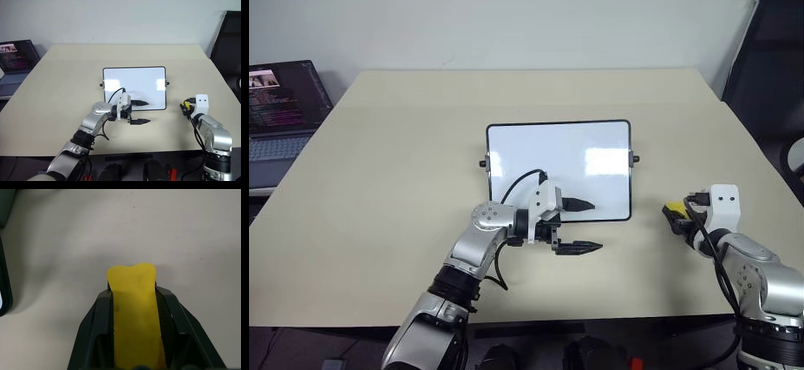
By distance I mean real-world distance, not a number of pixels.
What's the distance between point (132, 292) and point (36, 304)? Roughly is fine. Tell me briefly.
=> 7 centimetres
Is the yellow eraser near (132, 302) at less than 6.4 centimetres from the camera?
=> no
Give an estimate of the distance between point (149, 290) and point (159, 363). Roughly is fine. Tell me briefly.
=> I get 4 centimetres.
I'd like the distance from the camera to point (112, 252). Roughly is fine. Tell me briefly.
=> Depth: 13 centimetres.
